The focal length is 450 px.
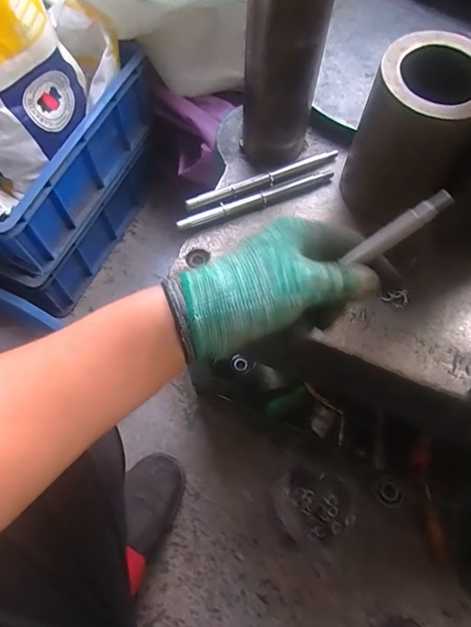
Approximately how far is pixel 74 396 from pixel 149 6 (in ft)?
2.112

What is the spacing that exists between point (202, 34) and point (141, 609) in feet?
3.046

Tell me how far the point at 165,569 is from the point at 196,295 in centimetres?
60.3

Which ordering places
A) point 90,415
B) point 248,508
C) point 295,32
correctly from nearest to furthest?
point 90,415 < point 295,32 < point 248,508

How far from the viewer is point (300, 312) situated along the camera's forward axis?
0.941 feet

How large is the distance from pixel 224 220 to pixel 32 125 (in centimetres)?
44.0

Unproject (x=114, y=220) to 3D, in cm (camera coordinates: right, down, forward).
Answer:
(-23.3, -18.1, 86.7)

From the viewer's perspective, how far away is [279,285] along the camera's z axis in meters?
0.273

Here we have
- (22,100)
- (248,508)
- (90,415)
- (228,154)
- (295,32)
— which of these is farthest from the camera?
(248,508)

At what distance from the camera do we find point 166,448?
30.35 inches

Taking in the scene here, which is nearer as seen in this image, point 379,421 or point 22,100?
point 22,100

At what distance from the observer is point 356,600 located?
2.333 ft

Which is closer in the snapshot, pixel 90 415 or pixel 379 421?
pixel 90 415

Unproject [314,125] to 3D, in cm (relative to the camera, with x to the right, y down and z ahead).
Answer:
(8.4, -20.1, 47.9)

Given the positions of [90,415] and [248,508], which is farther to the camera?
[248,508]

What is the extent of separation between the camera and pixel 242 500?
0.745 meters

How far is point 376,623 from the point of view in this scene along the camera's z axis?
2.257ft

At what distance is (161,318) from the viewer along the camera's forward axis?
28.1 cm

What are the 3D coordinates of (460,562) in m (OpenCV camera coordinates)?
(0.370, 0.411, 0.739)

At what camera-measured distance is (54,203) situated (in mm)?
682

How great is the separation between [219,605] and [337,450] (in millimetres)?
302

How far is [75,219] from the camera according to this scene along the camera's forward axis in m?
0.753

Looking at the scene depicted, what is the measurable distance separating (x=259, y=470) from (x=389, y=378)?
26.8 centimetres
